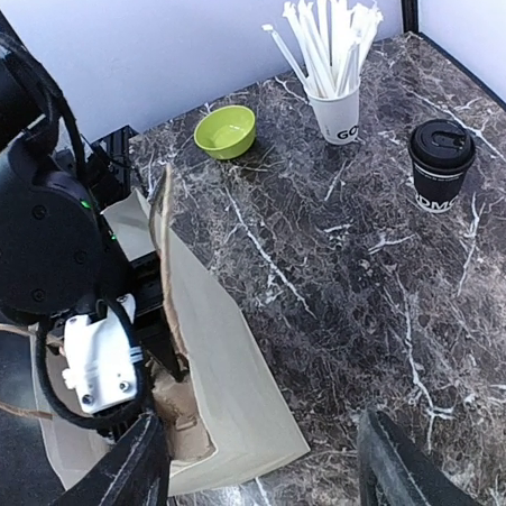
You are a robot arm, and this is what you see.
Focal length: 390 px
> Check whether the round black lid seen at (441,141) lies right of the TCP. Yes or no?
yes
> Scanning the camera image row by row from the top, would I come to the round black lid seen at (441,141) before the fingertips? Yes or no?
Yes.
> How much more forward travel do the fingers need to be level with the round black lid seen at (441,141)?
About 14.8 in.
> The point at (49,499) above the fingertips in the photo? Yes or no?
No.
